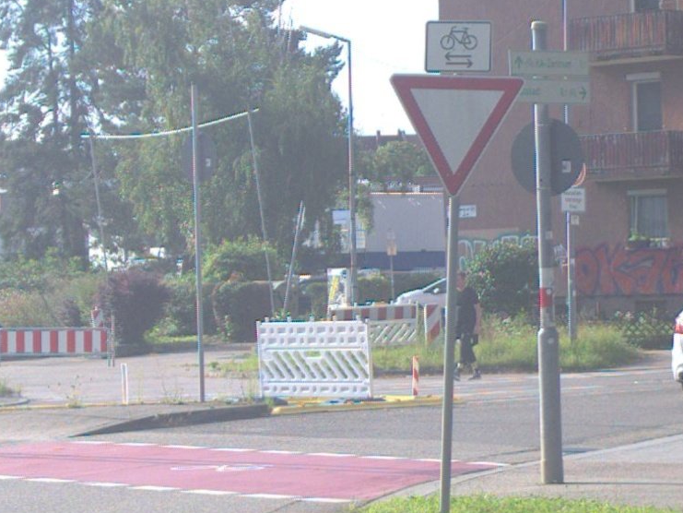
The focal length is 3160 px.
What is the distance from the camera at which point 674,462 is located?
26.9 meters

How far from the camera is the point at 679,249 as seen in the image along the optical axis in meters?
76.1

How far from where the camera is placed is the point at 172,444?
3102 centimetres

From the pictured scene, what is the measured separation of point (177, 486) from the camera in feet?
81.8

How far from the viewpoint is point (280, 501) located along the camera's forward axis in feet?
75.5
